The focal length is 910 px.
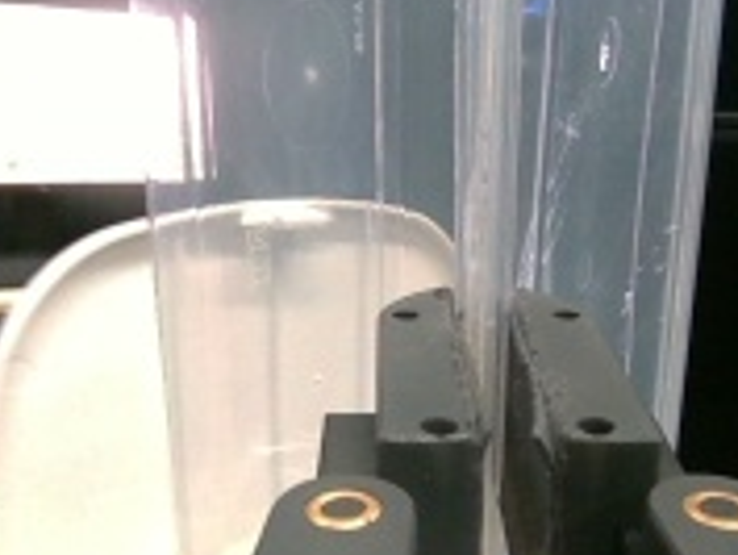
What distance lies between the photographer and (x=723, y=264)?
4.011ft

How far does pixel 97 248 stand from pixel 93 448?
0.144 ft

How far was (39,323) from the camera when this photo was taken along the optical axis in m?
0.186

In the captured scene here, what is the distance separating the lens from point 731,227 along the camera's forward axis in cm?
120.8

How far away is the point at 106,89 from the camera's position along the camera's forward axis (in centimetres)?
184.8

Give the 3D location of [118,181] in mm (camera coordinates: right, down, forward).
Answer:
(-514, -196, 1885)

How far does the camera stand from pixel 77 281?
0.629 ft

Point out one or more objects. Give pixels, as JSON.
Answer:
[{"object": "thin clear lid", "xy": [298, 85]}]

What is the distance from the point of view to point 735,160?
119.7 centimetres

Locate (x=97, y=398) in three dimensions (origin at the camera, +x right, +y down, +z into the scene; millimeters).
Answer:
(-59, 27, 199)

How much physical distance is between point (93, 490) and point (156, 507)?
18 millimetres

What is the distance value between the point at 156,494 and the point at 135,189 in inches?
75.37

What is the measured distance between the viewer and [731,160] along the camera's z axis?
1201 millimetres

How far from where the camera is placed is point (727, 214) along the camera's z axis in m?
1.214
